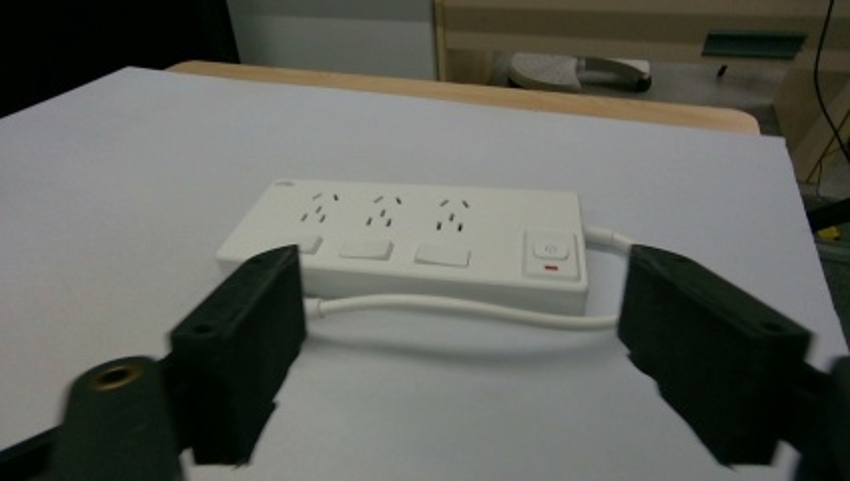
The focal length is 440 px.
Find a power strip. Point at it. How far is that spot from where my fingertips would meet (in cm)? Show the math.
Where the fingertips would meet: at (458, 265), depth ≈ 11.2 cm
Power strip: at (476, 245), depth ≈ 24.5 cm
Forward = object depth - fingertip depth = 24.5 - 11.2 = 13.3 cm
Right of the fingertips ≈ 2.0 cm
Down from the fingertips ≈ -0.3 cm
Total distance = √(forward² + right² + down²) = √(13.3² + 2.0² + (-0.3)²) = 13.5 cm
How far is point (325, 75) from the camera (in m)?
0.604
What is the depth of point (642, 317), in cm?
8.8
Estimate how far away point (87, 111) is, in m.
0.525
